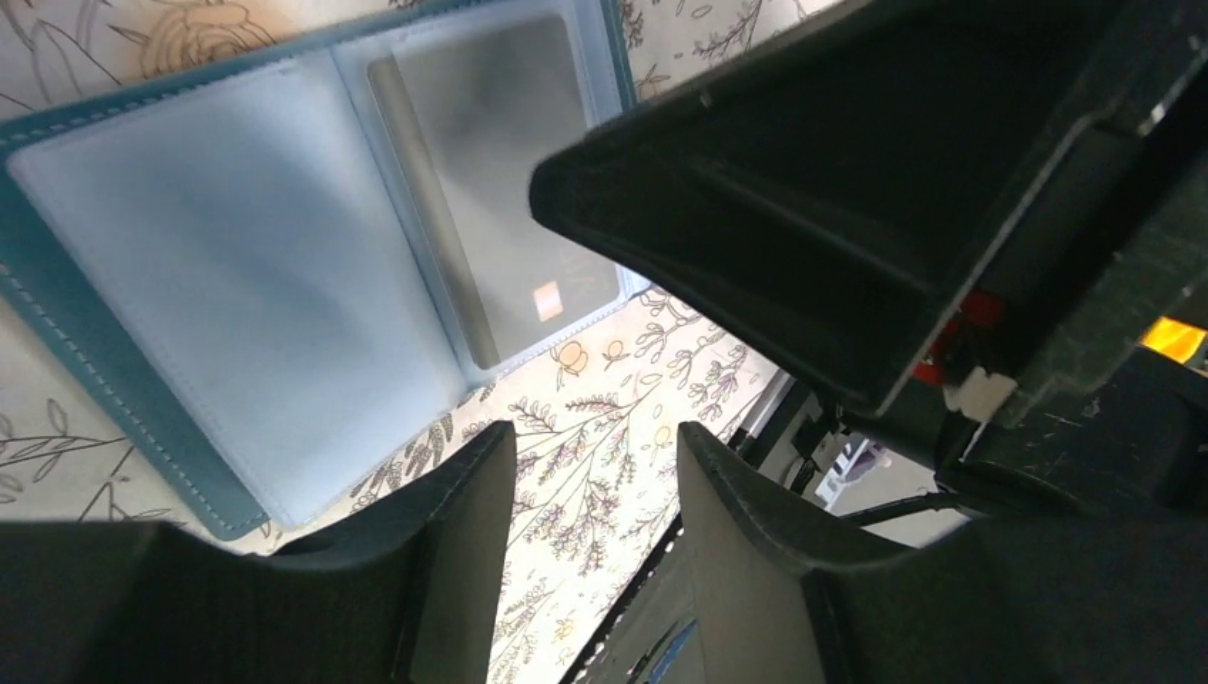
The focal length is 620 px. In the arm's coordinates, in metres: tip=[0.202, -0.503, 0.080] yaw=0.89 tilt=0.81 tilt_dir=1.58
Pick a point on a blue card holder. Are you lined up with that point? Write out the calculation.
Blue card holder: pixel (224, 278)
Spot straight below the gripper: (497, 361)
Error right in the picture ≈ -0.065 m
Error up in the picture ≈ 0.037 m
Picture right, in the arm's axes = (cos(yaw), sin(yaw)) = (cos(0.89), sin(0.89)) = (0.629, 0.777)
Picture up, in the arm's axes = (-sin(yaw), cos(yaw)) = (-0.777, 0.629)
Move = error right × picture right + error up × picture up = -0.065 × (0.629, 0.777) + 0.037 × (-0.777, 0.629) = (-0.070, -0.027) m
Goal = tip + move = (0.202, -0.503) + (-0.070, -0.027) = (0.132, -0.530) m
Distance to move = √((-0.070)² + (-0.027)²) = 0.075 m
Lined up (within 0.02 m)? 0.075 ≥ 0.02, so no
